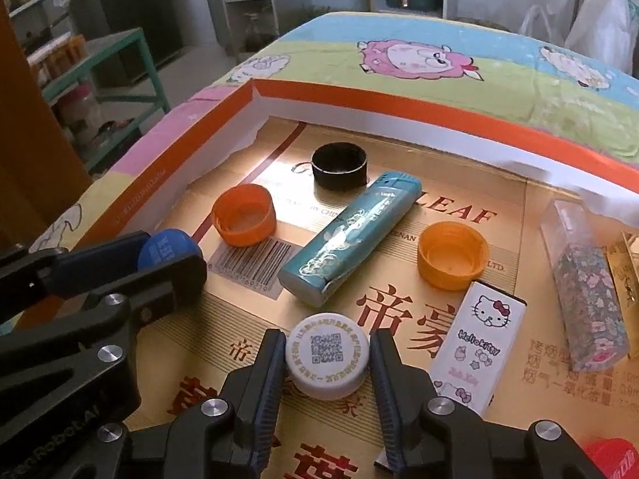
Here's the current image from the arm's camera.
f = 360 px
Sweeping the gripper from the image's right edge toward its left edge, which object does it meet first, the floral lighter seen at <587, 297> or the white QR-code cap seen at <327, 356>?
the floral lighter
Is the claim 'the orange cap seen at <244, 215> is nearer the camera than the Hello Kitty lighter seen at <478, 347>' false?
yes
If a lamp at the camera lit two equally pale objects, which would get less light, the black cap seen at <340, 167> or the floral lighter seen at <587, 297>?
the black cap
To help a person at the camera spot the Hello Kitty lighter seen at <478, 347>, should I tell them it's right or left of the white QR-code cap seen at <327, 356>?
right
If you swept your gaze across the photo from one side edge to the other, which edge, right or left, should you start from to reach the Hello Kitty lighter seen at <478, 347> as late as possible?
left
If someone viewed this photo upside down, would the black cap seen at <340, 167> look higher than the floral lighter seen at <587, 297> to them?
no
